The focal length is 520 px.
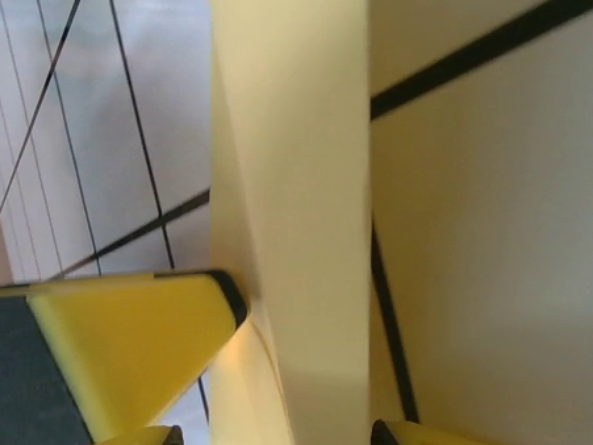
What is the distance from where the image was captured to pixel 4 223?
1.847ft

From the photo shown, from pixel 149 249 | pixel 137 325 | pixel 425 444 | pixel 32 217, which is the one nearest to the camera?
pixel 425 444

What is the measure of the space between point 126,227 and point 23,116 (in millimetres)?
206

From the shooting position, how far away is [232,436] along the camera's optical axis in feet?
0.526

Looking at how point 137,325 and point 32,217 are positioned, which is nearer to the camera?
point 137,325

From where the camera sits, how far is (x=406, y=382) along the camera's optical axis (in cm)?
9.6

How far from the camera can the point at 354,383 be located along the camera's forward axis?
0.098 meters

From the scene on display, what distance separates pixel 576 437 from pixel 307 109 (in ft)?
0.225

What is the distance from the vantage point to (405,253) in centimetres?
9.1

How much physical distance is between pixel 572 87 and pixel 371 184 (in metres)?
0.036

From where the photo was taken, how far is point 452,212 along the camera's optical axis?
0.082m

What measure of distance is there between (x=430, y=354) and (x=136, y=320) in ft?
0.187

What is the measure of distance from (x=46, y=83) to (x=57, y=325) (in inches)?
9.17

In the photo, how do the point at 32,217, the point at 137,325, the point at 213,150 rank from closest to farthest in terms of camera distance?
the point at 137,325 < the point at 213,150 < the point at 32,217

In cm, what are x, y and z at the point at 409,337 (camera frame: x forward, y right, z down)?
(9.3, 2.0, 2.1)

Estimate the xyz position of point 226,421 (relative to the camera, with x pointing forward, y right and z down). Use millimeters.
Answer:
(162, -22, 64)

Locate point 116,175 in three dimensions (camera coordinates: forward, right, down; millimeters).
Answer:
(211, -74, -19)

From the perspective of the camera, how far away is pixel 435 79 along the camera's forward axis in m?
0.081

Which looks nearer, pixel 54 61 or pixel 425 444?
pixel 425 444

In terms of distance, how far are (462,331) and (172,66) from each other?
11.2 centimetres

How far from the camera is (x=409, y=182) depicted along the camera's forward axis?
0.289ft

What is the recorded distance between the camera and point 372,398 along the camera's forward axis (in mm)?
104
